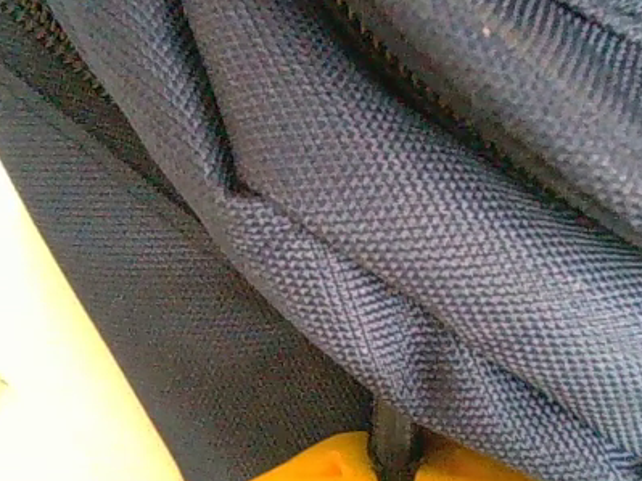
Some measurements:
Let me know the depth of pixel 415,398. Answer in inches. It's roughly 2.5 inches from the lens.
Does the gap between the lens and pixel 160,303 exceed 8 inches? no
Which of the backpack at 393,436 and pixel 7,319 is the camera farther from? Pixel 7,319, it's more distant.
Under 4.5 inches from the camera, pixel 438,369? yes
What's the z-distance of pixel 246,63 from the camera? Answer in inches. Pixel 246,63 sits about 2.3 inches away.
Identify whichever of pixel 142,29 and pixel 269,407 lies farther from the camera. Pixel 269,407 is further away.
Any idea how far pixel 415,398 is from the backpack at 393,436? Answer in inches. Roughly 0.7 inches.
